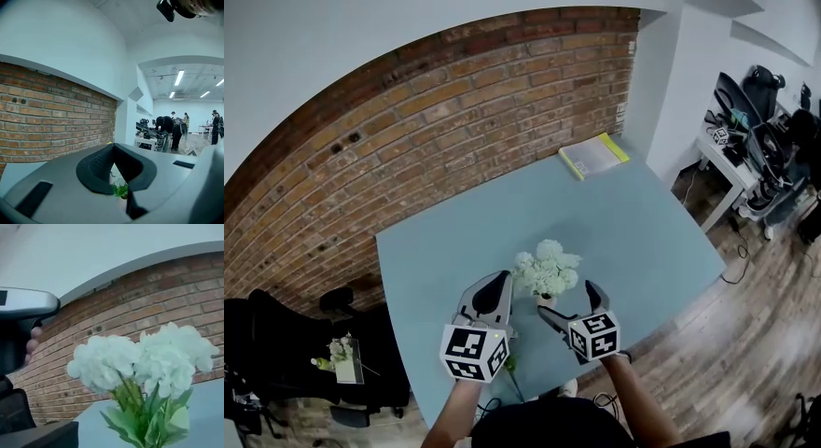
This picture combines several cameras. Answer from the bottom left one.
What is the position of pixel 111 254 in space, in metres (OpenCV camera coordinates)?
(-0.020, -0.408, 0.619)

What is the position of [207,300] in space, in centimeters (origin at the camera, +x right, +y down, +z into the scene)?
(46.1, -20.4, 52.1)

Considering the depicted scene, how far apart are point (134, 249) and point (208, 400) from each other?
74.3cm

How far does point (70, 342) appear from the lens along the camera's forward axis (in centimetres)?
90.4

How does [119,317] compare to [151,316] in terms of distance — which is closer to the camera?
[151,316]

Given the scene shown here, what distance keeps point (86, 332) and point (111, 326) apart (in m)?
0.181

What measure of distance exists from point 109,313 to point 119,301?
0.088 m

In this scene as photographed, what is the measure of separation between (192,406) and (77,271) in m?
0.853

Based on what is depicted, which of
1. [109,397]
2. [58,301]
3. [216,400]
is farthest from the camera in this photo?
[109,397]

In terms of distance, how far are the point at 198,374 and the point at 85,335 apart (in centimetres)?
71.6

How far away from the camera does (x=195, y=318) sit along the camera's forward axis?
0.548 metres

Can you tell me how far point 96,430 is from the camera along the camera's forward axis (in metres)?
0.425

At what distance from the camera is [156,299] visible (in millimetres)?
644

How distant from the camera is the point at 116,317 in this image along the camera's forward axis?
2.454 ft

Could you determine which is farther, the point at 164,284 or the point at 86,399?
the point at 86,399

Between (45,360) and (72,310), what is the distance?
18.87 inches

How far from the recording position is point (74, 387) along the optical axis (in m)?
0.897

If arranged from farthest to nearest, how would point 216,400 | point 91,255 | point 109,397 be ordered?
point 109,397 > point 91,255 > point 216,400

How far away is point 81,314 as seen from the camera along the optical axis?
863 millimetres

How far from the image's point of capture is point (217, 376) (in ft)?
1.540

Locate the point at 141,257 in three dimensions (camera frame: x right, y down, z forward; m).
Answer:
(0.112, -0.368, 0.556)

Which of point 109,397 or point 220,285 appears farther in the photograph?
point 109,397

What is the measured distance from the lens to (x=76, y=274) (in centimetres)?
71.3
